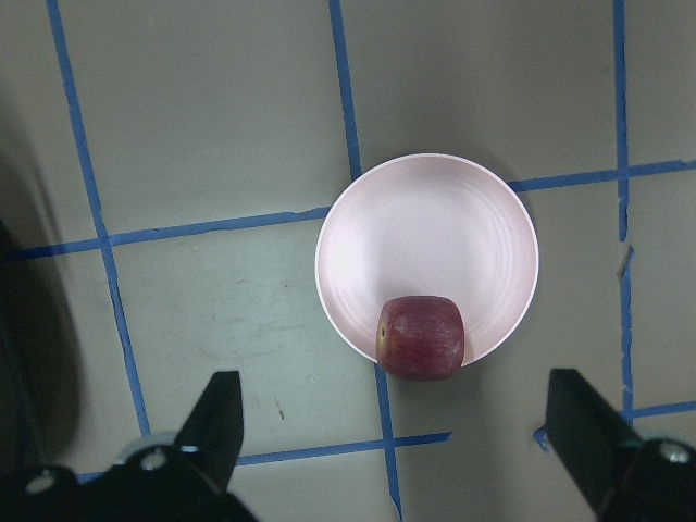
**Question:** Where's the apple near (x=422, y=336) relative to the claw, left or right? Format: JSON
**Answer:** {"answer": "right"}

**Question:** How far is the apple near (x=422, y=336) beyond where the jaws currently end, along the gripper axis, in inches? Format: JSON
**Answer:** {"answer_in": 9.3}

